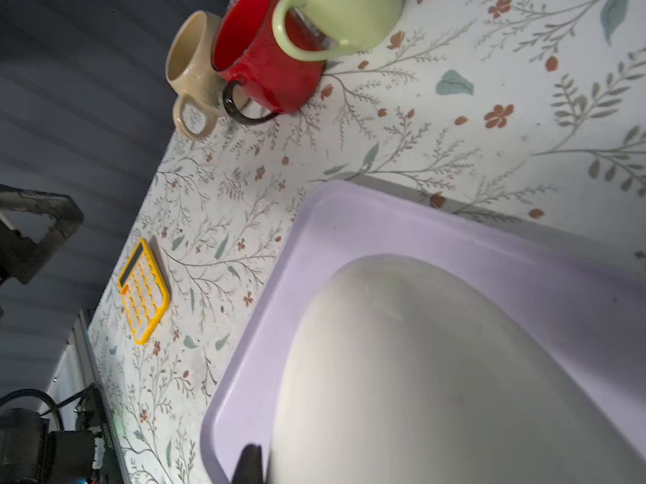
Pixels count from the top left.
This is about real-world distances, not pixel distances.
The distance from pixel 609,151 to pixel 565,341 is 9.6 cm.
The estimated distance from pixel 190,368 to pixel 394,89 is 33.1 cm.
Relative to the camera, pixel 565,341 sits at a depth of 19.0 cm.
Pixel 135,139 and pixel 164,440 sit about 49.4 cm from each other.
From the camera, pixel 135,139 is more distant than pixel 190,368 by 25.0 cm.
